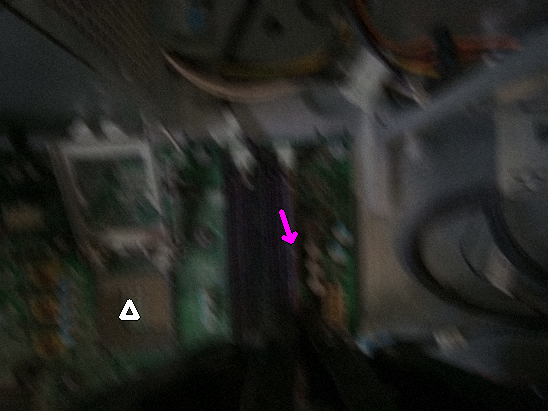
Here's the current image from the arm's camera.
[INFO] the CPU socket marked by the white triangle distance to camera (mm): 179
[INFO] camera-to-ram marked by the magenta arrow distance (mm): 170
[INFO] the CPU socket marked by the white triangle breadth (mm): 40
